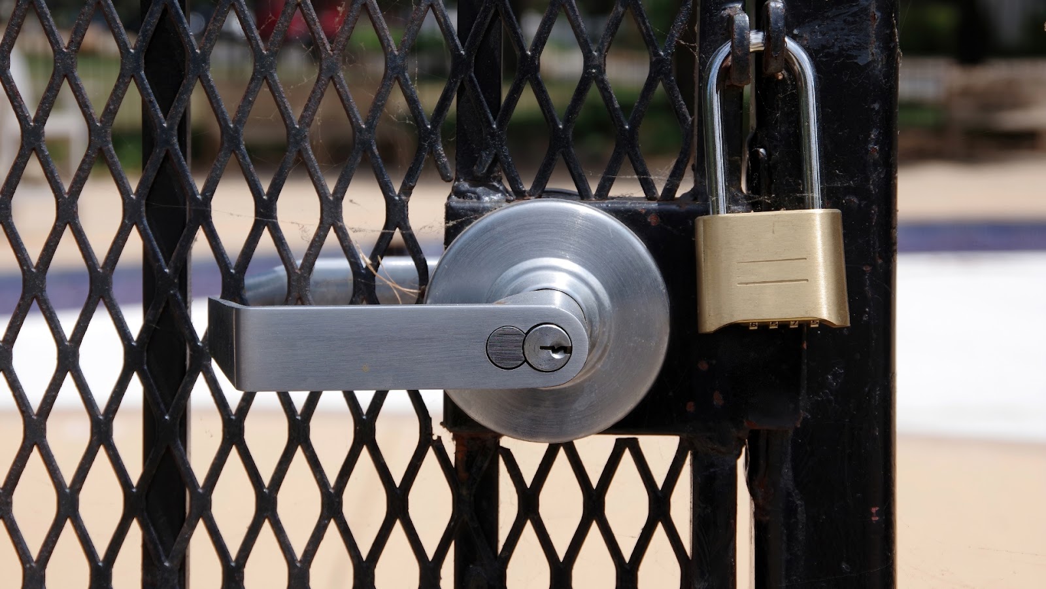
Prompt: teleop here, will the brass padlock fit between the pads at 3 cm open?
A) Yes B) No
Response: B) No

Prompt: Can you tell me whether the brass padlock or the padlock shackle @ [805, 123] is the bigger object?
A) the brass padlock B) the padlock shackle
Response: A) the brass padlock

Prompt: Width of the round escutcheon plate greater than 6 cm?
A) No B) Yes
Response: B) Yes

